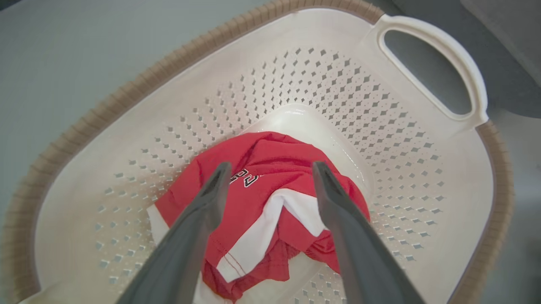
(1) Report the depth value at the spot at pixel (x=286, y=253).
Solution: ~203 mm
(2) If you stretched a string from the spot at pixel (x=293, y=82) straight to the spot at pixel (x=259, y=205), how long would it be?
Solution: ~148 mm
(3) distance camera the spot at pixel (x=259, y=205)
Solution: ~198 mm
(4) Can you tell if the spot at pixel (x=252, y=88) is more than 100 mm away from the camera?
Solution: yes
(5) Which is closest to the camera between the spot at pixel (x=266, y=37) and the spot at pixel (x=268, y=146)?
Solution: the spot at pixel (x=266, y=37)
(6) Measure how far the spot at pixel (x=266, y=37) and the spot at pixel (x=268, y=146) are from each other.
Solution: ~109 mm
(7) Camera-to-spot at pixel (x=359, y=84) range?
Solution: ~205 mm
